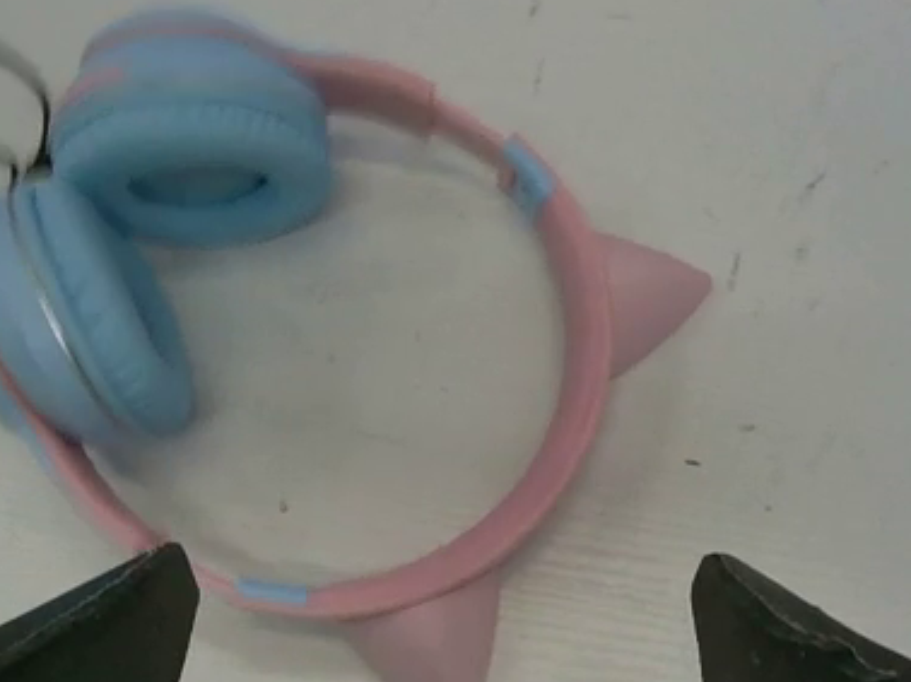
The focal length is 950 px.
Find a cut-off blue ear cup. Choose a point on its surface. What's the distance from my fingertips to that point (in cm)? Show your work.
Where the fingertips would meet: pixel (440, 572), depth ≈ 14.9 cm
Cut-off blue ear cup: pixel (186, 133), depth ≈ 26.0 cm
Ahead = object depth − fingertip depth = 26.0 − 14.9 = 11.1 cm
Right of the fingertips ≈ -7.5 cm
Down from the fingertips ≈ -10.9 cm
Straight-line distance = √(ahead² + right² + down²) = √(11.1² + (-7.5)² + (-10.9)²) = 17.3 cm
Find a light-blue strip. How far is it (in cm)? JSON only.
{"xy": [531, 193], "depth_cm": 30.7}
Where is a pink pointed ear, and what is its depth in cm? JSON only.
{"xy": [427, 647], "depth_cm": 28.7}
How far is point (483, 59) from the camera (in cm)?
33.4
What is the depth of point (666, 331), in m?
0.31
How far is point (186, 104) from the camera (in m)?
0.26
